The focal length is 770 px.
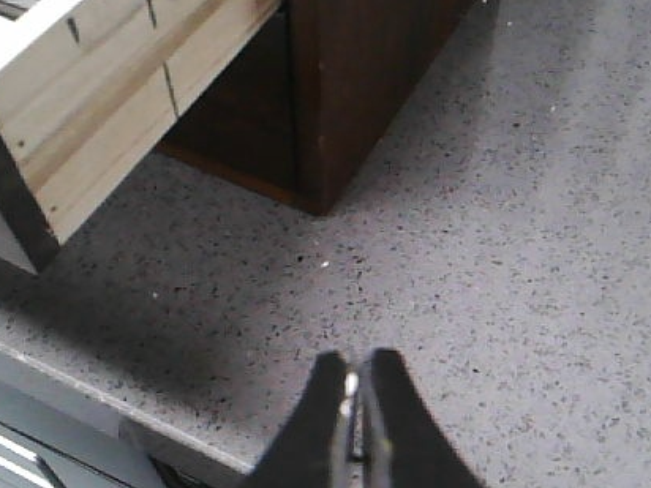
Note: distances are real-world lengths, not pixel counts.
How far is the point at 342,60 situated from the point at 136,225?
127mm

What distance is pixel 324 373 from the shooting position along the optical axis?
108mm

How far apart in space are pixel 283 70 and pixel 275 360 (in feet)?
0.380

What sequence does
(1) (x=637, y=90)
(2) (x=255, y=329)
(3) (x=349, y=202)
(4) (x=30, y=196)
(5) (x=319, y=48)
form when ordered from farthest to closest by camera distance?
(1) (x=637, y=90)
(3) (x=349, y=202)
(2) (x=255, y=329)
(5) (x=319, y=48)
(4) (x=30, y=196)

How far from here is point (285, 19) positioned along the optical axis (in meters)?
0.274

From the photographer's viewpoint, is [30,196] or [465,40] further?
[465,40]

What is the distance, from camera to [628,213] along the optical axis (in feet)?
1.171

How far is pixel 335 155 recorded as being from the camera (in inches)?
13.29

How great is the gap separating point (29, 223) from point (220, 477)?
149mm

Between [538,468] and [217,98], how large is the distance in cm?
19.4

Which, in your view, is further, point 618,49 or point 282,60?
point 618,49

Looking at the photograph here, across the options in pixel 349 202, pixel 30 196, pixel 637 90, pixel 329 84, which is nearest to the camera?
pixel 30 196

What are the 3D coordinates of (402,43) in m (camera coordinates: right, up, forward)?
(0.036, 0.094, 0.357)

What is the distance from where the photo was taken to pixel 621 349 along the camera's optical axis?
31.5cm

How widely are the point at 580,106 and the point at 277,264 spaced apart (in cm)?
18.5

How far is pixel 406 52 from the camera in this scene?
37.0 cm

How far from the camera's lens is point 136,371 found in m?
0.316

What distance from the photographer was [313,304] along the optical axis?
33.2 centimetres

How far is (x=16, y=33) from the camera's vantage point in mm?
174

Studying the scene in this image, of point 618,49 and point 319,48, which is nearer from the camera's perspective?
point 319,48

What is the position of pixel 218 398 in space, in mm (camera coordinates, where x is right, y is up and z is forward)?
(-41, -60, 308)

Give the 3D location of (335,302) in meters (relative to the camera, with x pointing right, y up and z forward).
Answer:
(0.004, -0.025, 0.332)

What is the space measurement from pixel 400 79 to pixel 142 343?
17.3 centimetres
